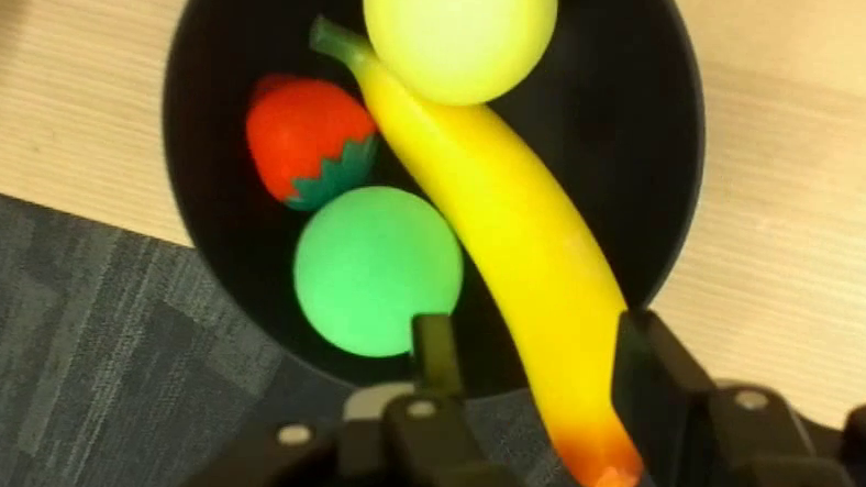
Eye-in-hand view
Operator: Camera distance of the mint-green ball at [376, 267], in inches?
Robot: 10.7
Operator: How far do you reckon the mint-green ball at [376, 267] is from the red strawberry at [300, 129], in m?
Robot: 0.060
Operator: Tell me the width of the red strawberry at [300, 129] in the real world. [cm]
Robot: 4.8
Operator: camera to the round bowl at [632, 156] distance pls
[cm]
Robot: 27.8
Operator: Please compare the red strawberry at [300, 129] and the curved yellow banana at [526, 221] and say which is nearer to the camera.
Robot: curved yellow banana
